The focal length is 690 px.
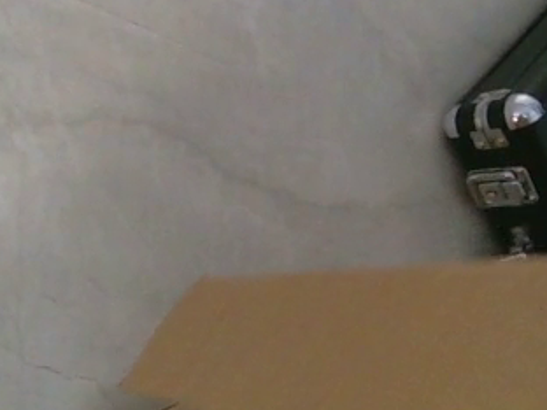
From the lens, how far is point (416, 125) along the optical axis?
1.436ft

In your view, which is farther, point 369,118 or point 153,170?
point 369,118

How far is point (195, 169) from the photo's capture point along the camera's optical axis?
1.098ft

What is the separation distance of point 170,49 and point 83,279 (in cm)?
11.7

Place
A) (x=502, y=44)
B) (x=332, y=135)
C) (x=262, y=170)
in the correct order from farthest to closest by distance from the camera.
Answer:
(x=502, y=44) > (x=332, y=135) > (x=262, y=170)

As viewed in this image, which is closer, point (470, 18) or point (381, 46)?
point (381, 46)

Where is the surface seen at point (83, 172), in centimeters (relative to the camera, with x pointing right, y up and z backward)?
(-8.4, 1.4, -29.8)

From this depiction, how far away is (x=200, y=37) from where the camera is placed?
1.115ft

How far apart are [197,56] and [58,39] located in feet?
0.234

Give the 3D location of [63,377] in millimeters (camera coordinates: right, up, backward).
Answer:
(-89, -73, -289)

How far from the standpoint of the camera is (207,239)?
337 mm

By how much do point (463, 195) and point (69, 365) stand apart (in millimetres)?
284

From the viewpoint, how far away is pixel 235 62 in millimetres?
352

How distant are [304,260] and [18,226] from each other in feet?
0.512

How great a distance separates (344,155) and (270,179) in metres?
0.056

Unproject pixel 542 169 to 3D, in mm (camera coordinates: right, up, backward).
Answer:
(158, 21, -414)

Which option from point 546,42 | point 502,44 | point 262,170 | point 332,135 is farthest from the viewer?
point 502,44

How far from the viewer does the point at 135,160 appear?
315 millimetres

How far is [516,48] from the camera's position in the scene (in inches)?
18.77

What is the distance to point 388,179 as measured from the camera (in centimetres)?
41.9

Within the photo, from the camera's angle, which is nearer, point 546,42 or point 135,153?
point 135,153

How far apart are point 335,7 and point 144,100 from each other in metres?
0.141

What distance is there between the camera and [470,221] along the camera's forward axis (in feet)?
1.530
